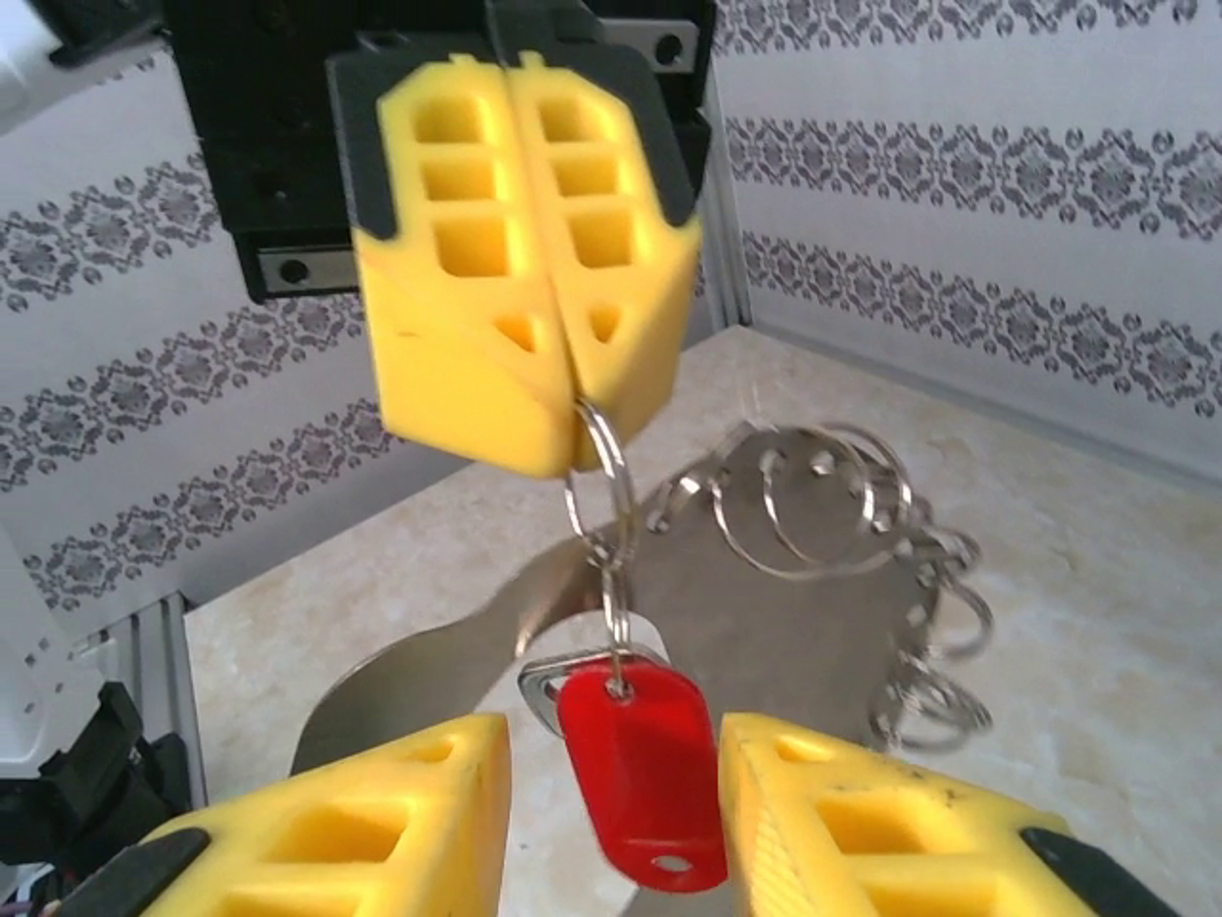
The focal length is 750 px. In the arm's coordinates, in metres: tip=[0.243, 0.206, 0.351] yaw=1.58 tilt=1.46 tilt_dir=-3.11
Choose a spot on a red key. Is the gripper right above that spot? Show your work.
Red key: pixel (642, 749)
Going straight down, the gripper lands: below the image
Offset right in the image: about -0.001 m
Offset up in the image: about 0.016 m
Image right, in the arm's axes = (cos(yaw), sin(yaw)) = (cos(1.58), sin(1.58)) = (-0.009, 1.000)
Image up, in the arm's axes = (-sin(yaw), cos(yaw)) = (-1.000, -0.009)
Move = offset right * image right + offset up * image up = -0.001 * (-0.009, 1.000) + 0.016 * (-1.000, -0.009) = (-0.016, -0.001) m
New position = tip + move = (0.243, 0.206) + (-0.016, -0.001) = (0.227, 0.205) m
Distance to move = sqrt((-0.016)^2 + (-0.001)^2) = 0.016 m
Lined up (within 0.02 m)? 0.016 < 0.02, so yes
